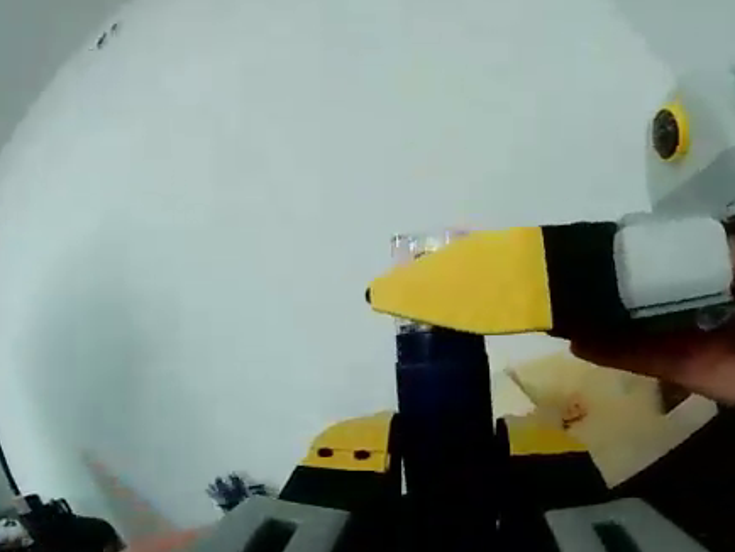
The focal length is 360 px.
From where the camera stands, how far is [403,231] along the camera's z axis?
0.56 m

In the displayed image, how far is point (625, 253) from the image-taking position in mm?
70

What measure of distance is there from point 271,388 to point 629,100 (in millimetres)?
838

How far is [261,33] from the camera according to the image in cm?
66.0

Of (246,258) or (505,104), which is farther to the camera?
(246,258)

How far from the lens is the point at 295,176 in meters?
0.60

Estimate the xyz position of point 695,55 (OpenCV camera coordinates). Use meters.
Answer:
(0.586, -0.414, 0.354)

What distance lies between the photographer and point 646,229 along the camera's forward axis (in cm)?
6.8

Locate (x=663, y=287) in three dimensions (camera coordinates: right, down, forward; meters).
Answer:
(0.069, 0.004, 0.064)

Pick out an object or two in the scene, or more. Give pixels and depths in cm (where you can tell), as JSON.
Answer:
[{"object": "dark blue cosmetic bottle", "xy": [446, 398], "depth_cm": 10.2}, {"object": "white wall", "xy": [327, 136], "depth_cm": 59.7}, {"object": "clear cap", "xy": [429, 248]}]

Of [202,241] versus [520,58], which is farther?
[202,241]

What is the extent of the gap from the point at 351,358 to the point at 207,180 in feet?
1.44

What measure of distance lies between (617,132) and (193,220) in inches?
31.95

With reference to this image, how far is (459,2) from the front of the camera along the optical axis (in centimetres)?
56.1

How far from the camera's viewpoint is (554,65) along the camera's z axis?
513 mm

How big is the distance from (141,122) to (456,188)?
0.79 m

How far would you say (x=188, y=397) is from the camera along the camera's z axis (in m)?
0.63
